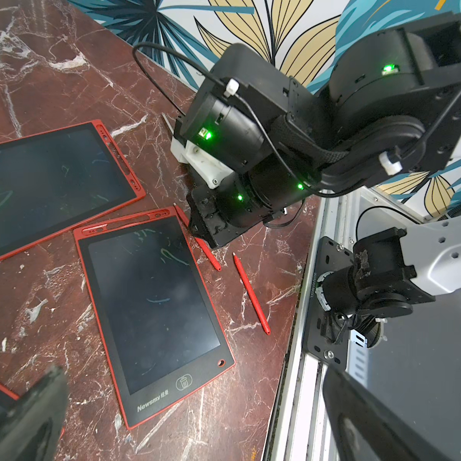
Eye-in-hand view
Aligning the TCP with the tablet near x=14, y=191 requires a shift to the left.
To grasp the red stylus near x=237, y=263, the jaws have to slide right.
Seen from the camera, the red stylus near x=237, y=263 lies at a depth of 39.4 centimetres.
